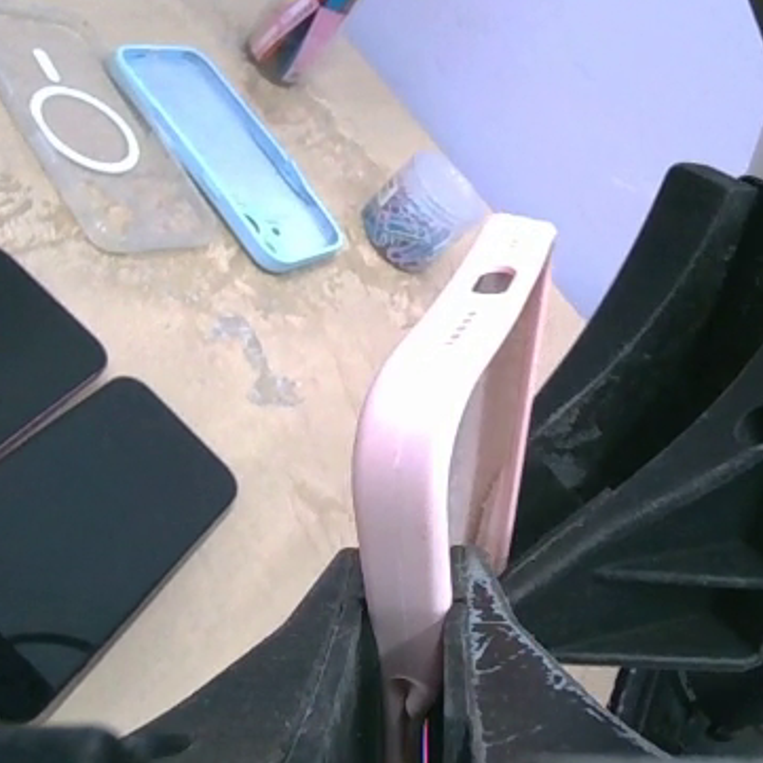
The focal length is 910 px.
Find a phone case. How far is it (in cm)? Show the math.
Position in the image: (178, 91)
Edges: (144, 45), (314, 263)
Span in the image = √((314 − 144)² + (263 − 45)²) = 276 px
Actual span ≈ 16.3 cm
Distance = focal length × actual span ÷ span in the image = 910 × 16.3 ÷ 276 = 53.7 cm
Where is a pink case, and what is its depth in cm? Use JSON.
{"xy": [447, 404], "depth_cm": 10.7}
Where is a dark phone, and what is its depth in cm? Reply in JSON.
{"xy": [5, 588], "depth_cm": 29.5}
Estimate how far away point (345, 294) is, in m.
0.53
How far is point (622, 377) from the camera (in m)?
0.21
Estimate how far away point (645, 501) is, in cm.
18.2
